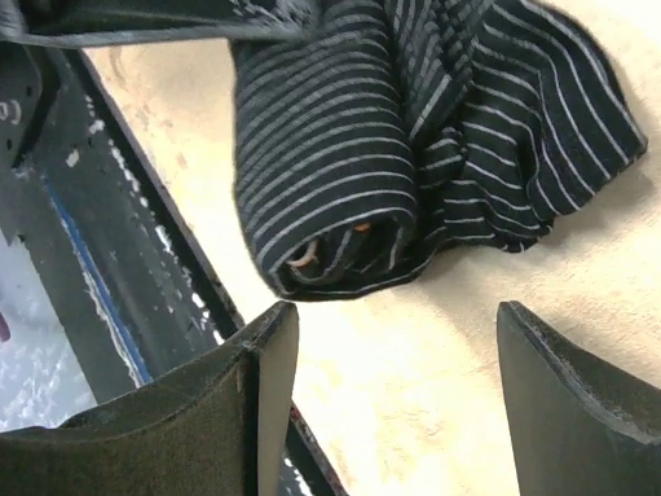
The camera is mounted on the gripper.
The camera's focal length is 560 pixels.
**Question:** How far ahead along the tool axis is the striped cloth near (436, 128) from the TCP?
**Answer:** 38 millimetres.

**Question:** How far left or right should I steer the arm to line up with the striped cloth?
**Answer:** Right 10 millimetres.

